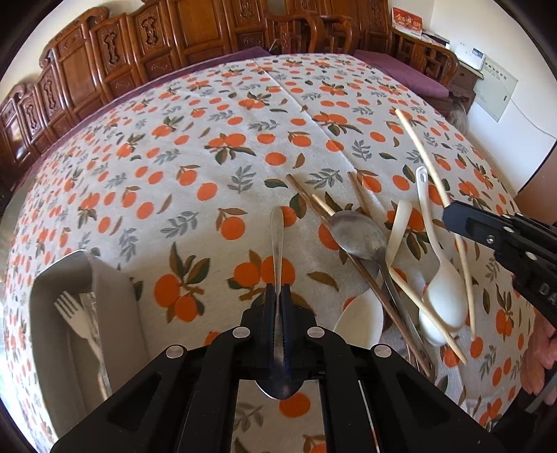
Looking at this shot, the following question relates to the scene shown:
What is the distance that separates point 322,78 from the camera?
0.321m

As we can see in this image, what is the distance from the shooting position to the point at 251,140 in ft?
0.741

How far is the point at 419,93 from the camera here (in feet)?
1.972

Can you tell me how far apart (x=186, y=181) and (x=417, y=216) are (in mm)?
233

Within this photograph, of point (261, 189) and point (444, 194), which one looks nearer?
point (444, 194)

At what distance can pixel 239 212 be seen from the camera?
0.181 m

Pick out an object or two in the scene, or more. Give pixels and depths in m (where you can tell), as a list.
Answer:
- red card (407, 22)
- orange-print cloth (173, 156): 0.222 m
- metal spoon (277, 240): 0.167 m

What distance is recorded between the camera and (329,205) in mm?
181

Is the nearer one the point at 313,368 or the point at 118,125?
the point at 313,368

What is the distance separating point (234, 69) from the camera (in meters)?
0.362

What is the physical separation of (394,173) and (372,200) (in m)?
0.054

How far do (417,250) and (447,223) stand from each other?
5.3 centimetres

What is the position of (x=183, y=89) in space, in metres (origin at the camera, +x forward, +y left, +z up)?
(0.329, 0.193, 0.300)

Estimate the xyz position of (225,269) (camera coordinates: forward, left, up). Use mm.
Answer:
(158, 40, -25)

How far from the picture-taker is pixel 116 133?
10.97 inches

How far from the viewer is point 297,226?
172mm

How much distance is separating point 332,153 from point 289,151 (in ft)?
0.151

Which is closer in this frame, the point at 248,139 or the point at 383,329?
the point at 383,329
